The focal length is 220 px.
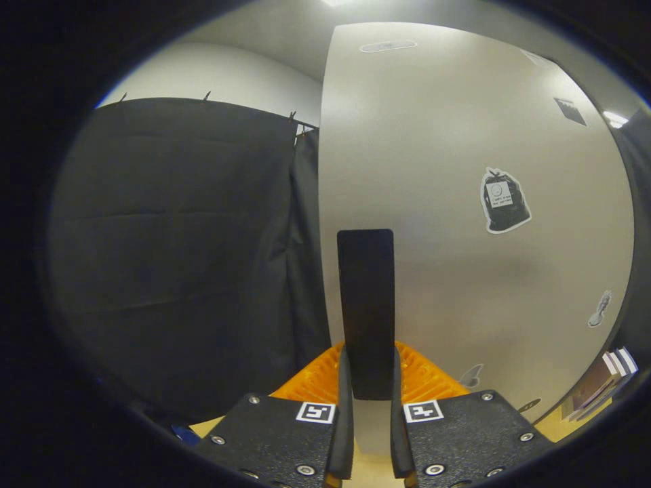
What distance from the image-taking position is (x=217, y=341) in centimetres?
86.2

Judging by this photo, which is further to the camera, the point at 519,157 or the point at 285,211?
the point at 285,211

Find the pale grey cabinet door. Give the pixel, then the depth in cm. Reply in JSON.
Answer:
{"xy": [476, 203], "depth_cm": 12.6}

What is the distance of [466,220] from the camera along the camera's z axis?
130mm

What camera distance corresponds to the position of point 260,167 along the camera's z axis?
1.198 meters

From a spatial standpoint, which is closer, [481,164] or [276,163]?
[481,164]

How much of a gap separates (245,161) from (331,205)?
1.195 meters

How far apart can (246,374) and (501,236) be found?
1.200 meters

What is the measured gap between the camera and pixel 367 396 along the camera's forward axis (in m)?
0.120

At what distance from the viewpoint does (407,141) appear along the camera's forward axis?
0.478 feet

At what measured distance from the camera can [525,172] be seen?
105 millimetres

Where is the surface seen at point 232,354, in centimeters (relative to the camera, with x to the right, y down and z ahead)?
(-48.4, 58.8, 89.0)

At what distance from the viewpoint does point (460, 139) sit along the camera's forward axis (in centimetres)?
12.8

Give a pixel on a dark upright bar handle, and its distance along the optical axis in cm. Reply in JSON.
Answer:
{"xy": [366, 306], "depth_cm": 12.0}

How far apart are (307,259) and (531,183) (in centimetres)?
99.6

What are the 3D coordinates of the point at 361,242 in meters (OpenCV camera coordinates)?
(0.019, -0.001, 0.117)

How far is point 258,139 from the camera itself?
1.191 m

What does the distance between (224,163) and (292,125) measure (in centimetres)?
60.6
